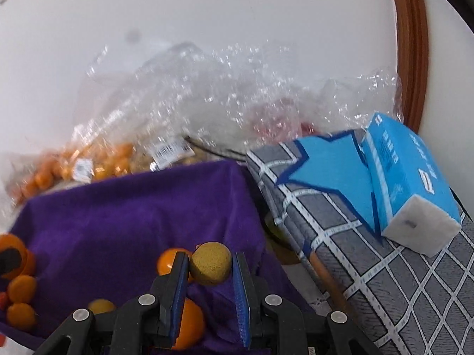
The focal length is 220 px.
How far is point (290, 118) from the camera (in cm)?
28.3
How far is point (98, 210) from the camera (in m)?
0.260
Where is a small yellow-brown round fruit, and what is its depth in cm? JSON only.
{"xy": [210, 262], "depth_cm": 11.1}
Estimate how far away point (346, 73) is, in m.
0.294
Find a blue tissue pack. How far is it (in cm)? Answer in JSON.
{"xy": [396, 185], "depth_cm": 13.2}
